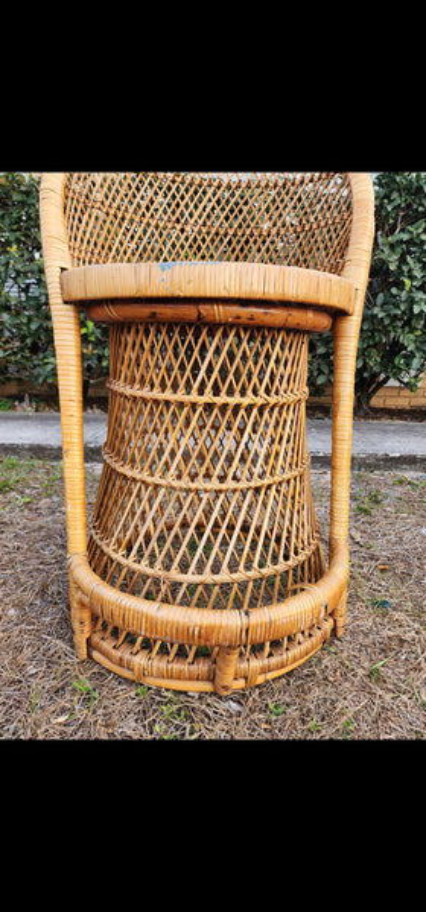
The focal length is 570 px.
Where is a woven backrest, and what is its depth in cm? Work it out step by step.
Pixel: (210, 218)
Edge pixels: (67, 215), (350, 221)
Span in pixels = sqrt((350 - 67)^2 + (221 - 215)^2) = 283 px
Actual span ≈ 43.0 cm
Distance = focal length * actual span / span in pixels = 570 * 43.0 / 283 = 86.6 cm
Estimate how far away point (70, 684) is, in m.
0.719
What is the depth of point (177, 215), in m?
0.885
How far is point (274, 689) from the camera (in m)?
0.720
